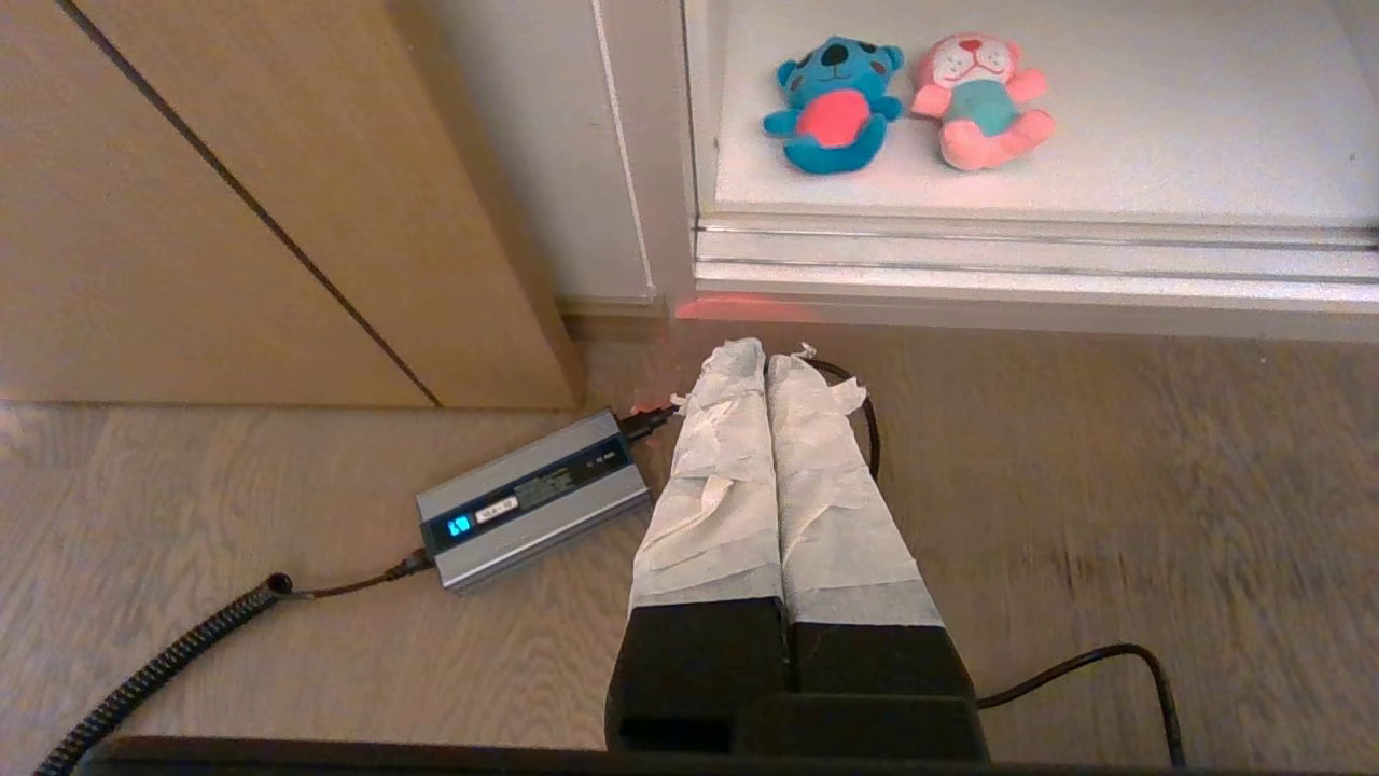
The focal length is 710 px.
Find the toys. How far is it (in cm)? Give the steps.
Position in the image: (834, 105)
Edge pixels: (786, 97), (896, 117)
Apparent size = √((896 − 786)² + (117 − 97)²) = 112 px
Physical size ≈ 13.2 cm
Distance from the camera = focal length × physical size / apparent size = 710 × 13.2 / 112 = 83.7 cm
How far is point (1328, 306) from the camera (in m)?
0.756
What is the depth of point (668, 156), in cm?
61.3
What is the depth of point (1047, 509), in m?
0.737
